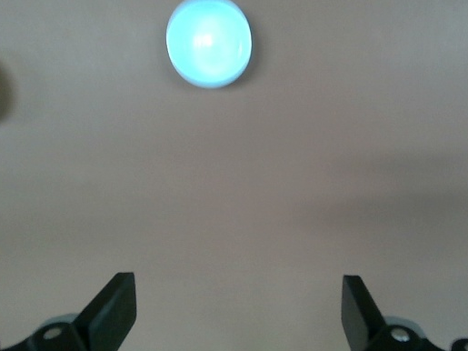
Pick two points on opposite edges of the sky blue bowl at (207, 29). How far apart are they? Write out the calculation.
True size ≈ 12.4 cm
Opposite edges: (166, 40), (251, 40)
Apparent size = 251 − 166 = 85 px
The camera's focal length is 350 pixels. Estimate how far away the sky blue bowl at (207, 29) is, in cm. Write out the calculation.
Depth = focal length × true size ÷ apparent size = 350 × 12.4 ÷ 85 = 51.1 cm
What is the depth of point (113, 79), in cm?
55.2
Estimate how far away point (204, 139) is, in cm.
56.9
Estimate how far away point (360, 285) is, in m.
0.13
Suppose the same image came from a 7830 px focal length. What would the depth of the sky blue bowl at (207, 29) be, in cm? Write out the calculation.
Depth = focal length × true size ÷ apparent size = 7830 × 12.4 ÷ 85 = 1142.3 cm
